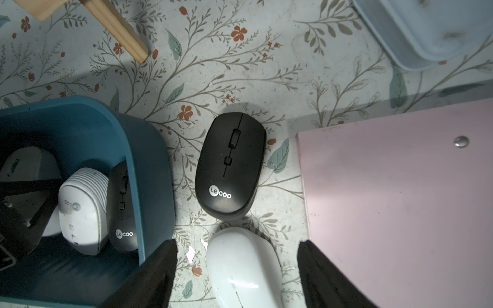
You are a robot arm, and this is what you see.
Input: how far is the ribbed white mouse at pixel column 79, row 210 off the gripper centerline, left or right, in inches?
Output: 6.8 inches to the left to line up with the ribbed white mouse at pixel column 79, row 210.
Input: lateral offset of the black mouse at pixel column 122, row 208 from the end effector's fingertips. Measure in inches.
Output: Estimate: 4.7 inches to the left.
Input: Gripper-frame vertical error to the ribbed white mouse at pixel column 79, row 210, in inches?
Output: The up/down move of the end effector in its own frame that lines it up with the ribbed white mouse at pixel column 79, row 210 is 1.9 inches down.
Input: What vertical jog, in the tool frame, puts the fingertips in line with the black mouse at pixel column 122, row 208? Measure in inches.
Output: The up/down offset of the black mouse at pixel column 122, row 208 from the tool axis, in the gripper frame, is 1.5 inches down.
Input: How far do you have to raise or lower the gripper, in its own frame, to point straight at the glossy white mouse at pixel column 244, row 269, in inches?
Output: The gripper's vertical error to the glossy white mouse at pixel column 244, row 269, expressed in its own frame, is 2.7 inches down.
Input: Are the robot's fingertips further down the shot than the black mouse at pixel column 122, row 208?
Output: Yes.
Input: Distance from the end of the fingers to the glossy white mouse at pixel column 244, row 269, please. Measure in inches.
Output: The gap is 3.0 inches.
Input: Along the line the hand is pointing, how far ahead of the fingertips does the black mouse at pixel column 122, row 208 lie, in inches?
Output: That'd be 2.7 inches.
